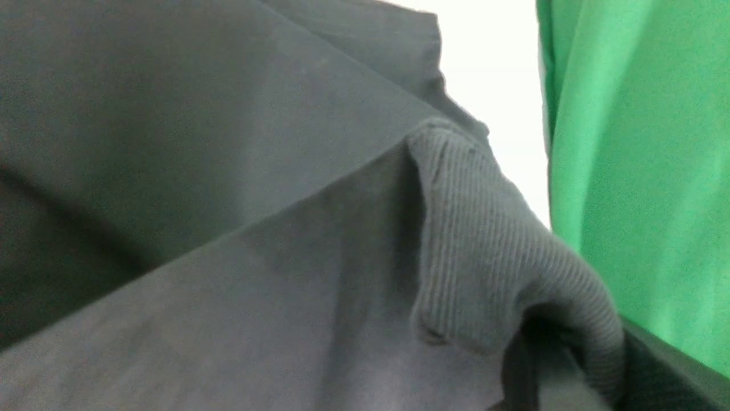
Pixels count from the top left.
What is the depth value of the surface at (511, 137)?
Approx. 16.3 in.
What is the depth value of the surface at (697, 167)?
Approx. 15.8 in.
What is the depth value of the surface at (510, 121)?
Approx. 16.3 in.
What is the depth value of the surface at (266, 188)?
Approx. 9.9 in.
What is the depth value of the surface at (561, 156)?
Approx. 18.4 in.
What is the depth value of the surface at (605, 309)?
Approx. 3.7 in.
